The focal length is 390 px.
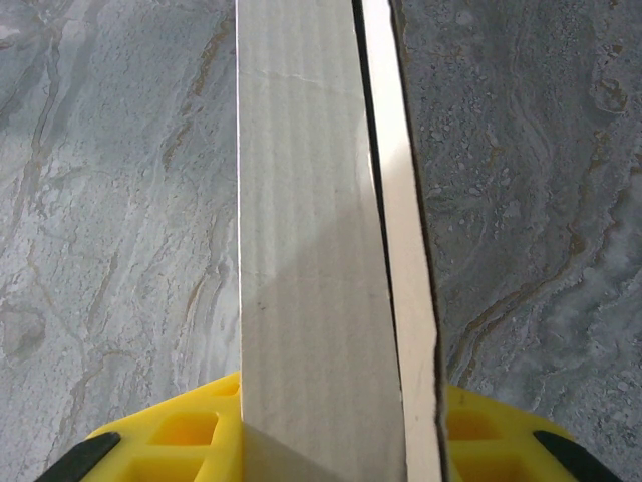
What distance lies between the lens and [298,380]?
0.215 ft

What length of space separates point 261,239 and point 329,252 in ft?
0.043

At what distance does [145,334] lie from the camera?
0.216 metres

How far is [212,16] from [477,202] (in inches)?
8.67

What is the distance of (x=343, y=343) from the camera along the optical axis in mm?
67

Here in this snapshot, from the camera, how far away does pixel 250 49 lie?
0.087 m

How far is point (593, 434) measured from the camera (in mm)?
169

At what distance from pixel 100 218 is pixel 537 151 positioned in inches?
10.11

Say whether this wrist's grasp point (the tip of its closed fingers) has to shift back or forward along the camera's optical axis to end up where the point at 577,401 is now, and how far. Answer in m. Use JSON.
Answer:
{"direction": "forward", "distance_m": 0.080}

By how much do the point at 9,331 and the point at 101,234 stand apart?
7.8 centimetres

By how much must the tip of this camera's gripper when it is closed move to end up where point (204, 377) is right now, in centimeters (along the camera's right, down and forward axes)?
(-6.3, 3.6, 11.1)

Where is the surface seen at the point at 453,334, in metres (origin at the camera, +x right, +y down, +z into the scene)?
(0.064, 0.045, 0.190)

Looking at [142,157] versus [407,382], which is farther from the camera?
[142,157]

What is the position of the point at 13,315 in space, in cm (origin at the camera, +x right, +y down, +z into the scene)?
(-18.6, 4.5, 23.3)

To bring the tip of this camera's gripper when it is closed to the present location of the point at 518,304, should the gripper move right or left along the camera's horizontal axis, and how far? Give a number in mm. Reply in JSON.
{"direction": "right", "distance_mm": 94}

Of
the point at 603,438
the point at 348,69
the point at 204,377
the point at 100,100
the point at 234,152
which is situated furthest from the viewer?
the point at 100,100

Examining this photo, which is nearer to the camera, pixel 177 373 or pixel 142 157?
pixel 177 373

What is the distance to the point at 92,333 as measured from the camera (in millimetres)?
221

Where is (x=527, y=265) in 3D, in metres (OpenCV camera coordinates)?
(0.101, 0.012, 0.193)

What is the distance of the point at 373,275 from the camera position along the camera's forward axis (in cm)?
6.9

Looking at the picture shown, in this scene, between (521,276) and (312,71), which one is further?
(521,276)

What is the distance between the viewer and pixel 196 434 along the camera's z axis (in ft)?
0.239

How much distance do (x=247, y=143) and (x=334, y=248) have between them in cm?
2.9

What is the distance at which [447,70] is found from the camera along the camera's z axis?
229 millimetres

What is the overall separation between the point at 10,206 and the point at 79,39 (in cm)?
13.3

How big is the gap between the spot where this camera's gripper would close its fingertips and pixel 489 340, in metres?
0.123

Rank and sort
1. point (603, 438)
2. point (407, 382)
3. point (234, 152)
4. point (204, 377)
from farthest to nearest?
1. point (234, 152)
2. point (204, 377)
3. point (603, 438)
4. point (407, 382)
